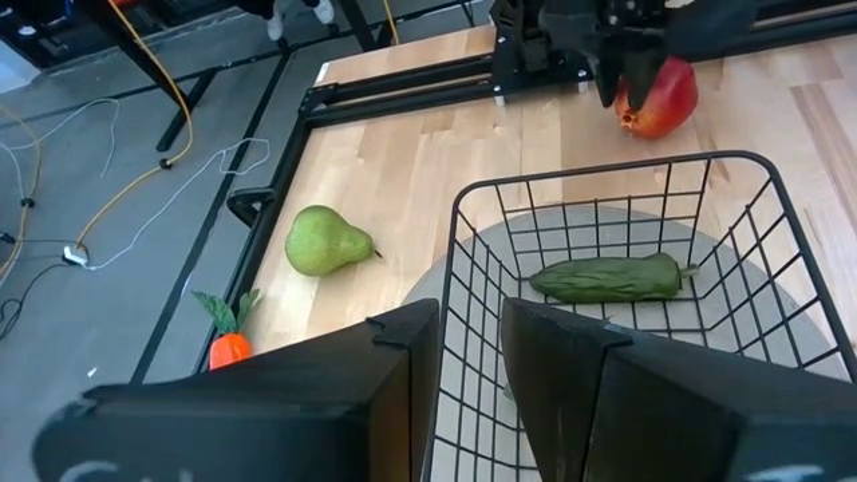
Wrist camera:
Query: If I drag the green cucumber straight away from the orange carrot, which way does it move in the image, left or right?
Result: Right
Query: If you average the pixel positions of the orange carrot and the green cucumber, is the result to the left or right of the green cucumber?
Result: Left
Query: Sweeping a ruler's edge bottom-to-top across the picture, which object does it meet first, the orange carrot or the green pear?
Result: The orange carrot
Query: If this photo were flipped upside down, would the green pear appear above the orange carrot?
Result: No
